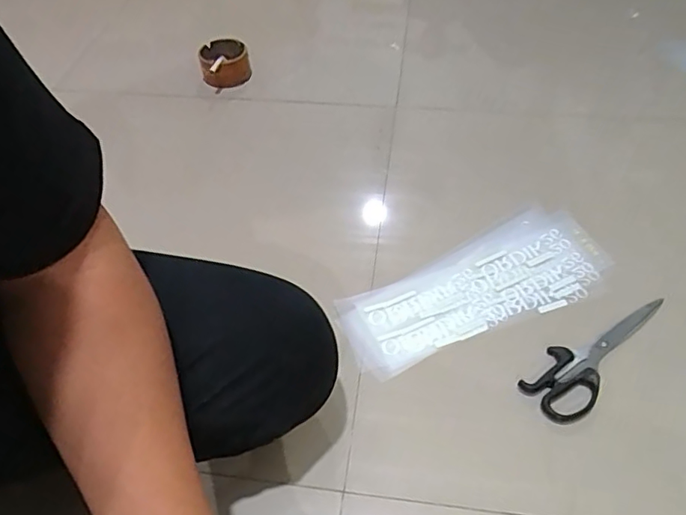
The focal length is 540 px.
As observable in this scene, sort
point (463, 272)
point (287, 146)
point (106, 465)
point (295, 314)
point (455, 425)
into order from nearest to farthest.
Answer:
point (106, 465) < point (295, 314) < point (455, 425) < point (463, 272) < point (287, 146)

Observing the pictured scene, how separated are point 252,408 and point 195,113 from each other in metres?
0.65

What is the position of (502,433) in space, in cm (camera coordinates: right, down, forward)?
(15.0, 16.6, 50.8)

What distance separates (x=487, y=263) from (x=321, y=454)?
294mm

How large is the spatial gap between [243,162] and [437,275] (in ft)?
1.45

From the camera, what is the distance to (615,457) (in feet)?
1.59

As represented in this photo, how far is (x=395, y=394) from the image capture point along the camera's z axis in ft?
1.76

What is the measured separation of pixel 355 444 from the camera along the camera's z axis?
0.51 metres

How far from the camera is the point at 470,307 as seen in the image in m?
0.60

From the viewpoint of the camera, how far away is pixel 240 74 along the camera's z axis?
0.90m

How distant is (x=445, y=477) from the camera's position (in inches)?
19.08

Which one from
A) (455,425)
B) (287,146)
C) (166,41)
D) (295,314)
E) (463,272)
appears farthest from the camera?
(166,41)

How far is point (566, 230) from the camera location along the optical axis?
657 millimetres

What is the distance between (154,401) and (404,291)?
1.107 ft

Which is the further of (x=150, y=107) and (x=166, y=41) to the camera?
(x=166, y=41)

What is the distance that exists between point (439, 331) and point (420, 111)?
440 millimetres

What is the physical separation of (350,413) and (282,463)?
0.08 metres

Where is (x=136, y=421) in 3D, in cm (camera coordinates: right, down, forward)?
(-12.5, 9.9, 32.4)

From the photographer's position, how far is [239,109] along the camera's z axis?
893 mm

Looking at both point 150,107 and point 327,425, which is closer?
point 327,425

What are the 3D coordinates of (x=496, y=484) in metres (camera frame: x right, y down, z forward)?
(0.136, 0.202, 0.477)

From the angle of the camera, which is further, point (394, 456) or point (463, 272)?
point (463, 272)

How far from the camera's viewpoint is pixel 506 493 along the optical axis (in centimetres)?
47.2
